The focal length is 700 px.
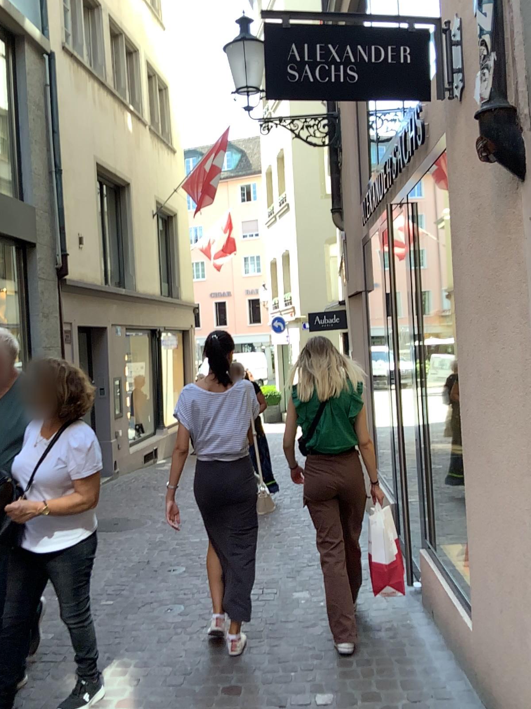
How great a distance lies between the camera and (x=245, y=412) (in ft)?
12.3

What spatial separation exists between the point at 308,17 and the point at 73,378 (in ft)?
5.73

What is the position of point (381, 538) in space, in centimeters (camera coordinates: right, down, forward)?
(62, 98, 377)

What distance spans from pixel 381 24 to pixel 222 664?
301cm

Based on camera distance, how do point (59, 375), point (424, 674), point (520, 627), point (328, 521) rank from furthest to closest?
point (328, 521), point (424, 674), point (59, 375), point (520, 627)

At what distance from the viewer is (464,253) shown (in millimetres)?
2902

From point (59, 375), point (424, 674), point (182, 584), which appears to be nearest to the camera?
point (59, 375)

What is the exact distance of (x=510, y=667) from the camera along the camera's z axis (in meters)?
2.57

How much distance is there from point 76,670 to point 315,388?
5.89ft

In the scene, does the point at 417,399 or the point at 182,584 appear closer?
the point at 417,399

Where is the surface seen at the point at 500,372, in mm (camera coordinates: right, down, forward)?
(846, 64, 2539)

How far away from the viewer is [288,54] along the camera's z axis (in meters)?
2.67

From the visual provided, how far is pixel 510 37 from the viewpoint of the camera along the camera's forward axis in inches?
83.9

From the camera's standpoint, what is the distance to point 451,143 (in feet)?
10.1

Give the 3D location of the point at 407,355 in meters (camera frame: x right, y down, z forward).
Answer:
(0.91, 0.01, 4.51)

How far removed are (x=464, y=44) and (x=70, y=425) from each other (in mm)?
2116

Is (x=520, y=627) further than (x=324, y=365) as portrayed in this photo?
No

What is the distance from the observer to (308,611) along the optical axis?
4217mm

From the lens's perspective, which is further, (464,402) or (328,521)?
(328,521)

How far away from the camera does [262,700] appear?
311cm

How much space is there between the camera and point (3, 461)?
3406 mm

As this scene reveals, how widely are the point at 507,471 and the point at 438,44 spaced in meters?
1.69

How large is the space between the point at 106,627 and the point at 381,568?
1.69 metres
